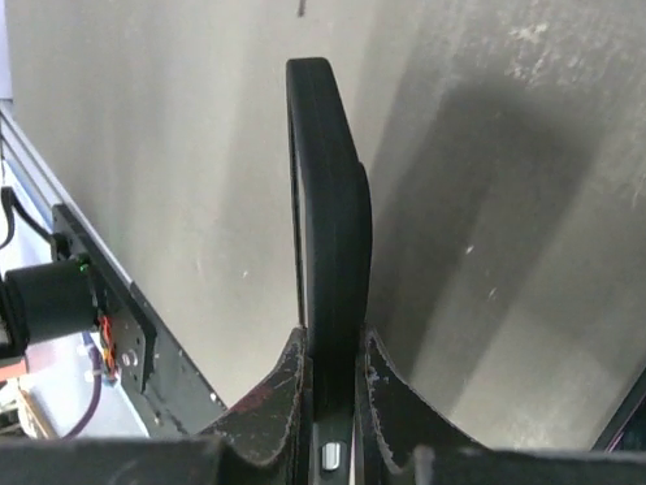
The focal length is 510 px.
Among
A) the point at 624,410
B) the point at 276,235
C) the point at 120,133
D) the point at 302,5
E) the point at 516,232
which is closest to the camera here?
the point at 624,410

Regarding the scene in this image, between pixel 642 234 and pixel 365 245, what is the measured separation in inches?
3.07

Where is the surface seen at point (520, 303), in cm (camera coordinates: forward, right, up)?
(15.5, 6.2, -1.9)

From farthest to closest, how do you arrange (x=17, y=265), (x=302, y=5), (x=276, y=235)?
(x=17, y=265) → (x=276, y=235) → (x=302, y=5)

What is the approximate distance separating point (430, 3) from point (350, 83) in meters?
0.04

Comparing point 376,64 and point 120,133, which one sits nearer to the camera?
point 376,64

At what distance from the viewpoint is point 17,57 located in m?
0.52

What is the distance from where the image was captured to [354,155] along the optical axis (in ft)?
0.34

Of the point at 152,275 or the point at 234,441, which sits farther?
the point at 152,275

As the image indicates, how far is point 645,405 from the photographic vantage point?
0.399 ft

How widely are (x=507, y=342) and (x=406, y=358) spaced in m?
0.05

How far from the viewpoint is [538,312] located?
0.496ft

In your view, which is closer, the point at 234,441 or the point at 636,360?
the point at 234,441

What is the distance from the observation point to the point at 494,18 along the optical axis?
5.79 inches

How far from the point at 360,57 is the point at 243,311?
0.15 m

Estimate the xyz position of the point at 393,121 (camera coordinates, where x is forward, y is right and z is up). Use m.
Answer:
(0.182, 0.025, 0.043)

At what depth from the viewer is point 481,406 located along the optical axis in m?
0.17

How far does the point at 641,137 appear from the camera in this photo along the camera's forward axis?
12.3 cm

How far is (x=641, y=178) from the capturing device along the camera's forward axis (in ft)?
0.41

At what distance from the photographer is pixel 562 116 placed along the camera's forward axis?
137 millimetres

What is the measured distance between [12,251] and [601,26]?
28.72 inches

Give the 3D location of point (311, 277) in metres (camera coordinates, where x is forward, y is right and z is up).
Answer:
(0.103, -0.002, -0.007)
